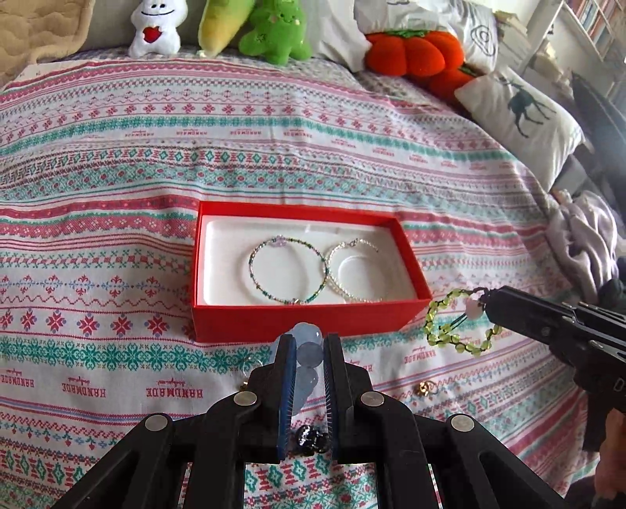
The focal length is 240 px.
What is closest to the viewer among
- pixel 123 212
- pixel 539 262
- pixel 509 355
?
pixel 123 212

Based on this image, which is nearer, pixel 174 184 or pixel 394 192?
pixel 174 184

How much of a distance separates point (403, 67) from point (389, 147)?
466mm

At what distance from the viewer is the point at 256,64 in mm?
486

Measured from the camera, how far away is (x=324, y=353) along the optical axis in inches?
4.38

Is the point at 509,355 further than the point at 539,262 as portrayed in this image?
No

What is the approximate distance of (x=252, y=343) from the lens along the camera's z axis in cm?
21.4

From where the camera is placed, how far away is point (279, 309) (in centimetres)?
17.6

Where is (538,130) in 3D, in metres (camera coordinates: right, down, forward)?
(0.643, -0.380, 0.561)

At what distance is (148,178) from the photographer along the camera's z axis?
247 mm

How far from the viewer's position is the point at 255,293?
20.2cm

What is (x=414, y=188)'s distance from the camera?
0.40 metres

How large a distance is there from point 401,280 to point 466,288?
12.7 centimetres

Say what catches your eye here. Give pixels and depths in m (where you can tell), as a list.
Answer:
- pale blue bead bracelet (311,349)
- pink-and-teal patterned bedspread (117,176): 0.239 m
- open red rectangular box (305,319)
- yellow-green bead bracelet (454,325)

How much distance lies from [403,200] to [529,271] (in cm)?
25.5

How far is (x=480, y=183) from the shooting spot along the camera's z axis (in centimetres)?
46.6

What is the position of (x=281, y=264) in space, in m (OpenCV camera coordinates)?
(-0.024, 0.000, 0.224)

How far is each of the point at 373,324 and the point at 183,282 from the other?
0.527 ft
